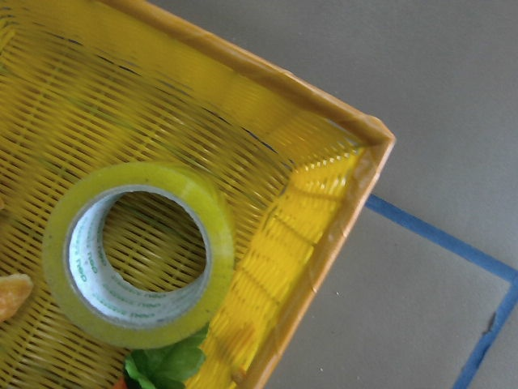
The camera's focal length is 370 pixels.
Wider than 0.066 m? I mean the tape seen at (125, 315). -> Yep.
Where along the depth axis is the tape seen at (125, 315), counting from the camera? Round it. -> The tape seen at (125, 315) appears at a camera distance of 22 cm.
